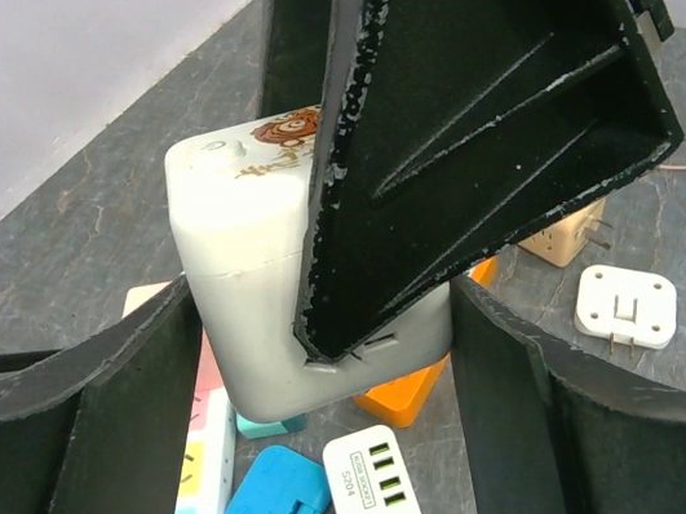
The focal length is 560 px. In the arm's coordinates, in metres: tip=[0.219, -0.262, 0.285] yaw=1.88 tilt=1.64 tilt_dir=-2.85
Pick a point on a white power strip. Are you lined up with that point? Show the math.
White power strip: pixel (362, 457)
Going straight down, the gripper lands at: (328, 289)
Offset right in the image: about -0.034 m (measured parallel to the ground, though from here the point appears right of the landing spot)
Offset up in the image: about 0.045 m (measured parallel to the ground, though from here the point appears below the landing spot)
Image right, in the arm's axes = (cos(yaw), sin(yaw)) = (cos(1.88), sin(1.88)) = (-0.304, 0.953)
Image up, in the arm's axes = (-sin(yaw), cos(yaw)) = (-0.953, -0.304)
Move = offset right * image right + offset up * image up = -0.034 * (-0.304, 0.953) + 0.045 * (-0.953, -0.304) = (-0.033, -0.046) m
New position = tip + move = (0.219, -0.262) + (-0.033, -0.046) = (0.186, -0.308) m
Distance to move = sqrt((-0.033)^2 + (-0.046)^2) = 0.057 m
Lined up (within 0.02 m)? 0.057 >= 0.02, so no
